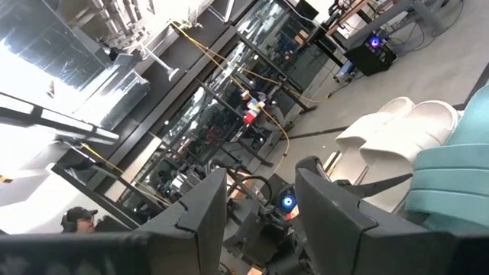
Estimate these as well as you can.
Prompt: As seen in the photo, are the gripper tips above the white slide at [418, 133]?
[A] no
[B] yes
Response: [A] no

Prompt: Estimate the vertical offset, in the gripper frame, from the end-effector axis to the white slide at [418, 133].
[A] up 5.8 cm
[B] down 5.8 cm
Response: [B] down 5.8 cm

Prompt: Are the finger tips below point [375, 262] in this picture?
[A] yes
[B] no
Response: [B] no

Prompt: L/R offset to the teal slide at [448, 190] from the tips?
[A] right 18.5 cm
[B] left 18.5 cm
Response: [A] right 18.5 cm

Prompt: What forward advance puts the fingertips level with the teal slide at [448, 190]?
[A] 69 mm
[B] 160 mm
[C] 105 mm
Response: [C] 105 mm

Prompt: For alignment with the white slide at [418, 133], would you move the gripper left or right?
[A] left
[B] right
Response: [B] right

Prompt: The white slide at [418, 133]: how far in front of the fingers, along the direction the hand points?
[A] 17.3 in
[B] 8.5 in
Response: [B] 8.5 in

